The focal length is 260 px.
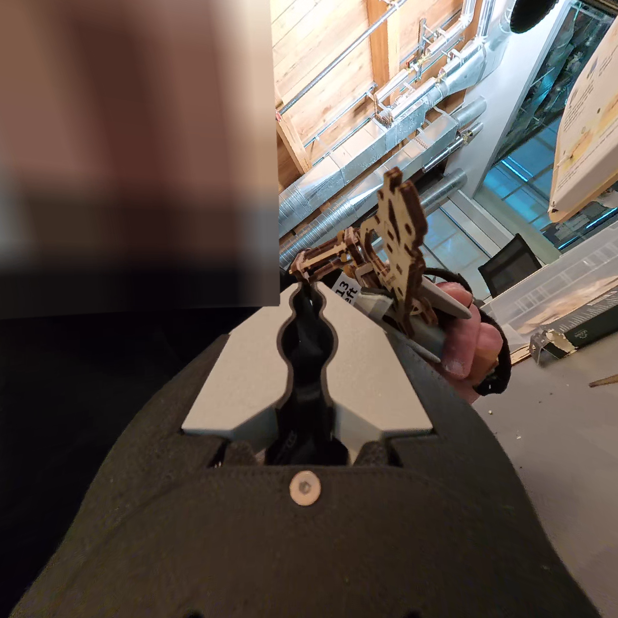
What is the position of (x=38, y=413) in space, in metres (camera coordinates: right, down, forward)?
(-0.185, 0.072, 0.177)

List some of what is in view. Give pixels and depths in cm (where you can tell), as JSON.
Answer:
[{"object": "model", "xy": [397, 234], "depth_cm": 8.5}, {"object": "clear plastic bin", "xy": [551, 284]}]

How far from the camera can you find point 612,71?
34.9 centimetres

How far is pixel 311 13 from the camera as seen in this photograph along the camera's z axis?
2199 mm

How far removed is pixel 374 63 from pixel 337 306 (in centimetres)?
381.7

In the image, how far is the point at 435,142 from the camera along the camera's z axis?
344.8 cm

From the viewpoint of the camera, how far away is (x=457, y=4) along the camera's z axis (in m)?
2.812

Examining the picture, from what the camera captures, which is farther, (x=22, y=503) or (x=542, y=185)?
(x=542, y=185)

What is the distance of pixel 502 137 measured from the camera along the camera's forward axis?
355.4cm

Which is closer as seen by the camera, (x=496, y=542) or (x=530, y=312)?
(x=496, y=542)

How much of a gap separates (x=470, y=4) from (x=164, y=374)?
3982 millimetres

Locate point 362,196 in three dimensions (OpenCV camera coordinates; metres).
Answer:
(0.752, -1.574, 3.616)

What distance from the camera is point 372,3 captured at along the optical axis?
2292 mm

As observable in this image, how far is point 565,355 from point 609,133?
29.4 cm

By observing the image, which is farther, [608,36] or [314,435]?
[608,36]

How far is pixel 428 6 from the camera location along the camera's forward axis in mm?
2644

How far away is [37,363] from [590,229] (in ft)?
19.946

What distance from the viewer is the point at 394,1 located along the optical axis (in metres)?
2.075
